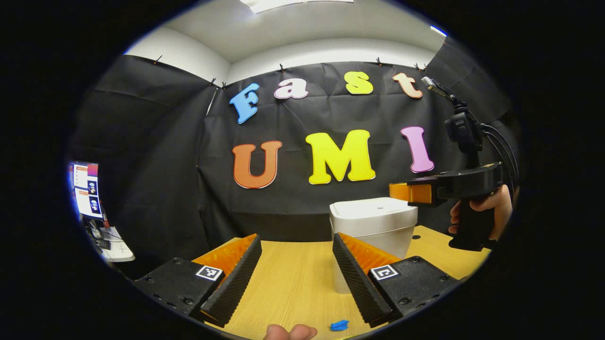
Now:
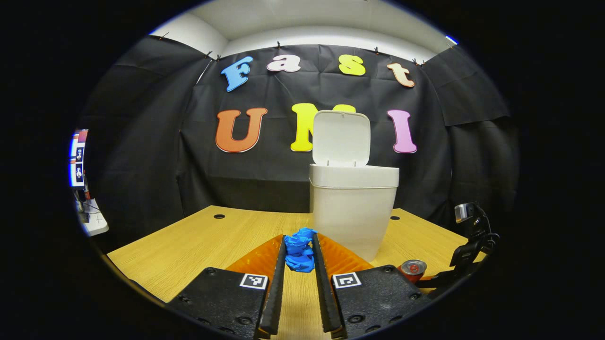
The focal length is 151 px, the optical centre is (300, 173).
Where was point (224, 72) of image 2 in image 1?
[232, 101]
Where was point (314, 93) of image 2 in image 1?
[325, 120]
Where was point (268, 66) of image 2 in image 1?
[275, 93]
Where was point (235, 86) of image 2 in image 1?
[246, 117]
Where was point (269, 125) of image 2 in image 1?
[285, 159]
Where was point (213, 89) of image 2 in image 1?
[225, 121]
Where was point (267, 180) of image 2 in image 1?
[289, 213]
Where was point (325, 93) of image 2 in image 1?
[337, 118]
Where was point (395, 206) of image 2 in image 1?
[416, 224]
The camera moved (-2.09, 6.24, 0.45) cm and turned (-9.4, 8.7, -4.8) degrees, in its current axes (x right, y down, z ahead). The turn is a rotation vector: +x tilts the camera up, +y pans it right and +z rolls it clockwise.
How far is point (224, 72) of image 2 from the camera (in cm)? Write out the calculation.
Same point in image 1: (232, 101)
Lens distortion: too large to triangulate
Depth ≈ 72.8 cm
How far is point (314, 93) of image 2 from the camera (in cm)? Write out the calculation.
Same point in image 1: (325, 120)
Lens distortion: too large to triangulate
Depth ≈ 75.9 cm
